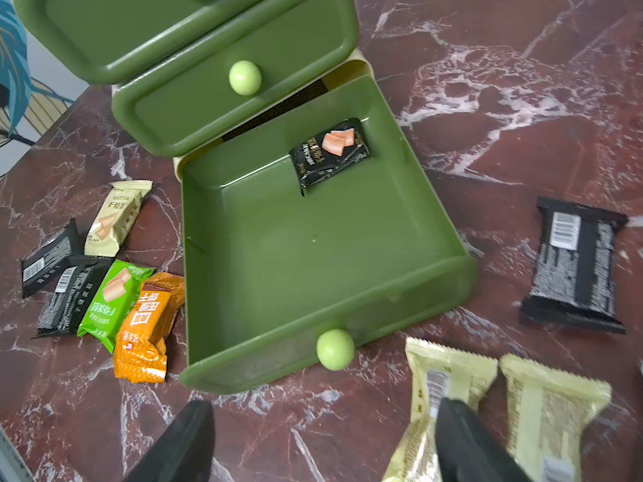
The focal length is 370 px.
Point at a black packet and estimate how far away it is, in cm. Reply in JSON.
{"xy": [573, 289], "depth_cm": 23.3}
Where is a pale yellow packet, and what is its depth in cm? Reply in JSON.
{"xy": [451, 372], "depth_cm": 22.7}
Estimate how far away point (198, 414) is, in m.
0.09
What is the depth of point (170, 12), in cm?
24.2
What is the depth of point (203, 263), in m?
0.32
